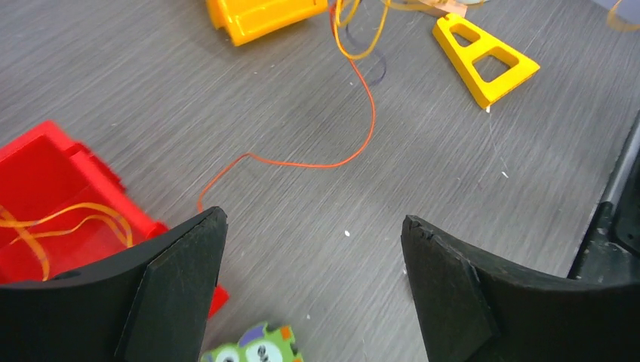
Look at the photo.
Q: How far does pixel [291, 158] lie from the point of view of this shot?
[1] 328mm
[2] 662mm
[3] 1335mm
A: [1]
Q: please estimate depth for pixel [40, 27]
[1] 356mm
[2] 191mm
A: [1]
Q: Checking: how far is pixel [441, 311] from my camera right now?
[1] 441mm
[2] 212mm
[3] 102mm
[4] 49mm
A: [3]
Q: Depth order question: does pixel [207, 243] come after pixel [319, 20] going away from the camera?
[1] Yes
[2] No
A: [2]
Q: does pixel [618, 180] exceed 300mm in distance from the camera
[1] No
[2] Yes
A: [2]
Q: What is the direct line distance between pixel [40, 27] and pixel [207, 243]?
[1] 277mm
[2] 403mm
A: [2]
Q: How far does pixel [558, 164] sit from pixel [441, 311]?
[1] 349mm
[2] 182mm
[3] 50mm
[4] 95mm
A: [1]
